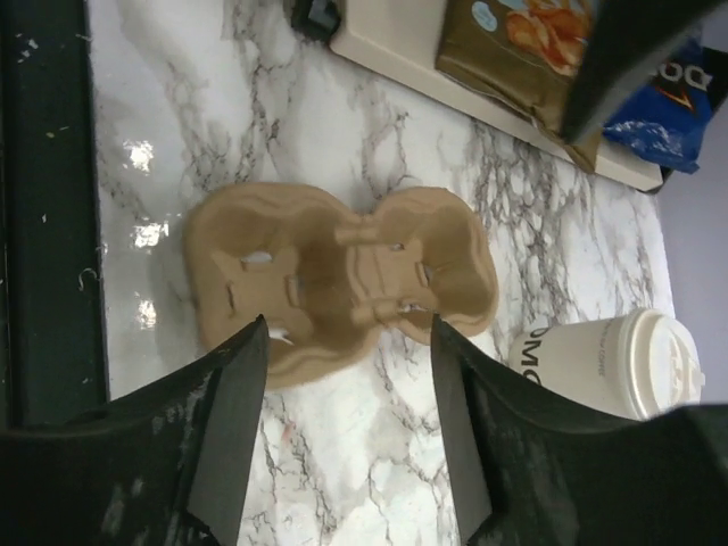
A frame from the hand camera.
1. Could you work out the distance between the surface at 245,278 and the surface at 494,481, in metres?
about 0.212m
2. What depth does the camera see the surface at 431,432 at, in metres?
about 0.333m
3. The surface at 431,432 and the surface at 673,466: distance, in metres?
about 0.315m
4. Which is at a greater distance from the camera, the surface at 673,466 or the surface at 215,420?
the surface at 215,420
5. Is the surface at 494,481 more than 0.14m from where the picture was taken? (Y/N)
N
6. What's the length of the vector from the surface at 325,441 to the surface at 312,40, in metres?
about 0.274m
